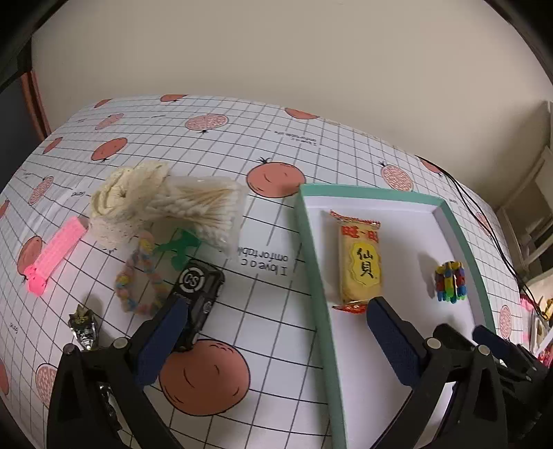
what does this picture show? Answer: it shows a robot gripper over a table with a grid-patterned cloth, a tray and a bunch of small items.
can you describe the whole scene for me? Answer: a table is covered with a white grid cloth printed with reddish round shapes, and a white tray with a teal rim sits on the right holding a yellow and red packet and a small loop of colourful beads. on the left there's a scatter of small things, including a pink item, a cream bunched-up fabric piece, a clear plastic bag, a beaded loop and a black object. dark gripper fingers reach in from the bottom.
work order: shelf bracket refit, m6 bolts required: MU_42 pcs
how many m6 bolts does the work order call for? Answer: it calls for MU_42 pcs.
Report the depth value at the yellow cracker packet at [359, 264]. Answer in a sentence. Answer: The depth is 15.0 cm.
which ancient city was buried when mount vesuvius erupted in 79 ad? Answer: pompeii
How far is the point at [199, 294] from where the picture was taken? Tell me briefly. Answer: Roughly 12.9 cm from the viewpoint.
